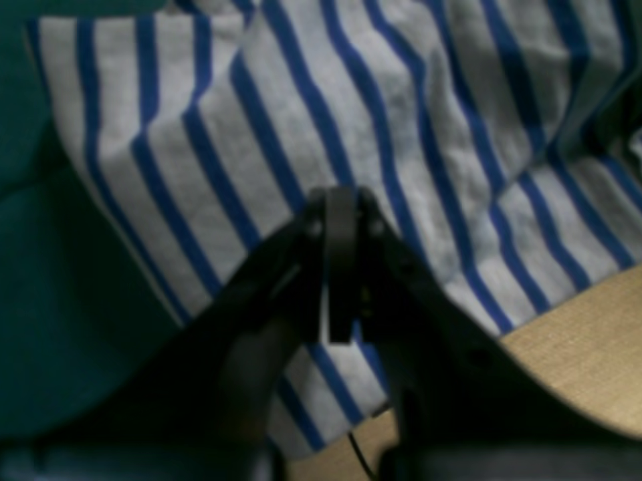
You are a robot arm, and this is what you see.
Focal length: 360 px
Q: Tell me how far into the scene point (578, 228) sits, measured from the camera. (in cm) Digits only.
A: 15.5
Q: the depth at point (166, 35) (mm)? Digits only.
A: 155
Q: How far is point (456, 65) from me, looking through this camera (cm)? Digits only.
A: 15.0
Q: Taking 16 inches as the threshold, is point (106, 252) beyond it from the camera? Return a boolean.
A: False
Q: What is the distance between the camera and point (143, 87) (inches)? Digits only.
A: 6.1
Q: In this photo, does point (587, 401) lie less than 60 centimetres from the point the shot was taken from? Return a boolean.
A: False
